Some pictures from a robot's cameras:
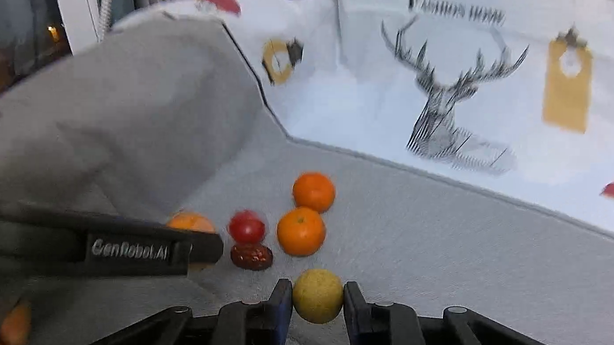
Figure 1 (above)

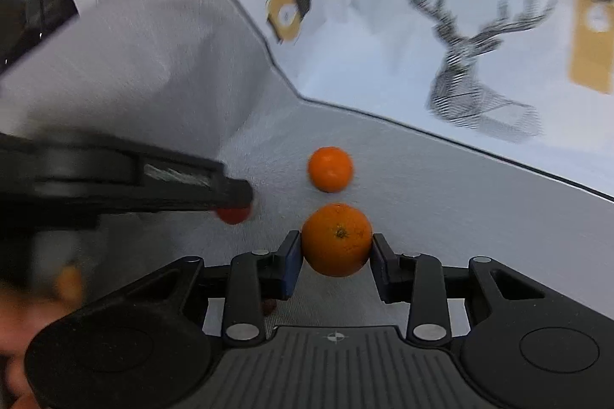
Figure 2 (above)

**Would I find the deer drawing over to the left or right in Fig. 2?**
Right

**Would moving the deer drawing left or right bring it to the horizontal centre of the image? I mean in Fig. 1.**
Left

